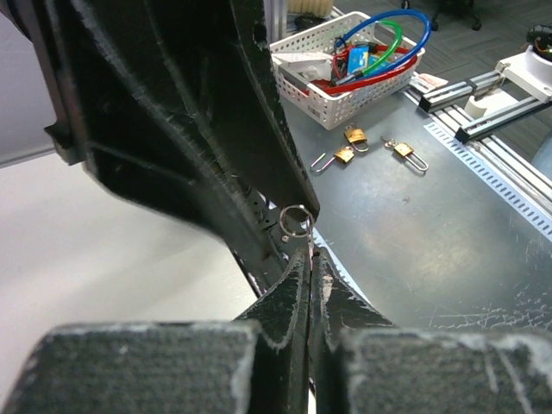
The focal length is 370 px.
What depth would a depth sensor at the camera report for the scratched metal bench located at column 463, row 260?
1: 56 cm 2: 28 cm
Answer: 1
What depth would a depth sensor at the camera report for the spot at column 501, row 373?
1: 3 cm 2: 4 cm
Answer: 1
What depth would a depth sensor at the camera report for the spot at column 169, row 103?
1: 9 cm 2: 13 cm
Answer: 2
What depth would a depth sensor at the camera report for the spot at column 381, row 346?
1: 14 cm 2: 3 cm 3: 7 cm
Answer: 2
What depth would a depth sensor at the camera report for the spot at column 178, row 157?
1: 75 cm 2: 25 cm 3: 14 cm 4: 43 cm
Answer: 3
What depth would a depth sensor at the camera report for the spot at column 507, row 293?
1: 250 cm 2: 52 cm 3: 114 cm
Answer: 2
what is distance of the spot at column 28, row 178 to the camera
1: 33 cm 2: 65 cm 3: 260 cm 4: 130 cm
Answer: 2
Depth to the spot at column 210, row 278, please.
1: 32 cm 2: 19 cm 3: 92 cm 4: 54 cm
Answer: 4
